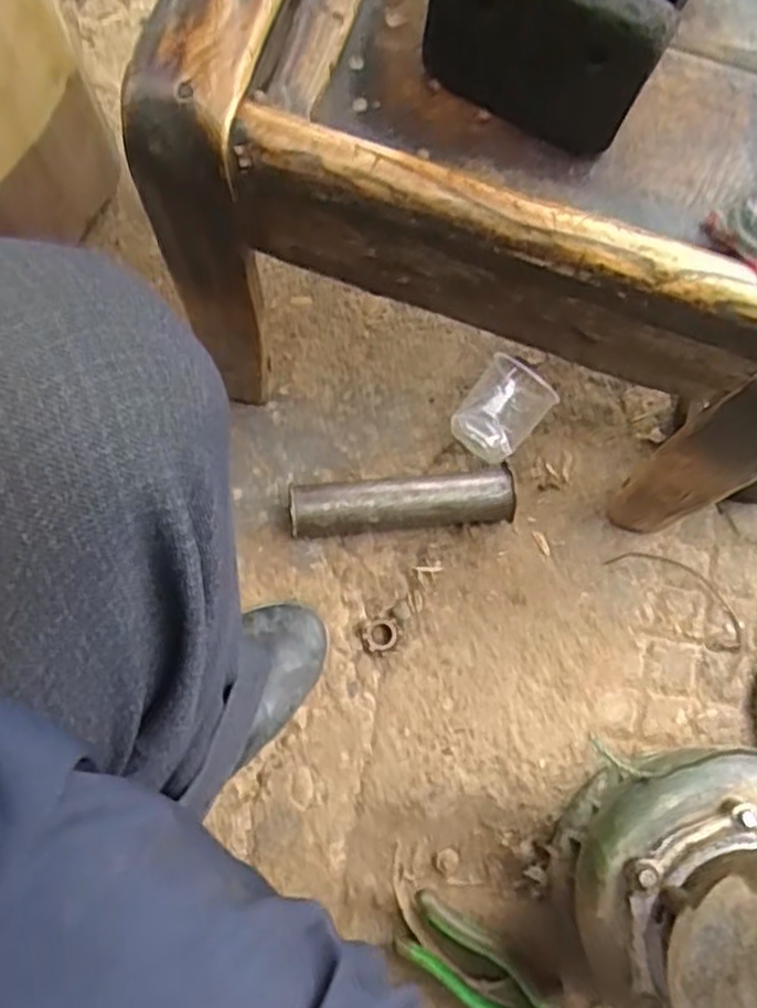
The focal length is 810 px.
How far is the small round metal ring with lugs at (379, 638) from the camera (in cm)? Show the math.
Edges: (359, 636), (398, 636)
Actual size: about 3.1 cm
Size in the image = 398 - 359 = 39 px
Distance = focal length * actual size / size in the image = 810 * 3.1 / 39 = 64.4 cm
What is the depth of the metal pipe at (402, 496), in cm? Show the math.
Edges: (289, 516), (515, 491)
Actual size: about 18.1 cm
Size in the image = sqrt((515 - 289)^2 + (516 - 491)^2) = 227 px
Distance = focal length * actual size / size in the image = 810 * 18.1 / 227 = 64.6 cm
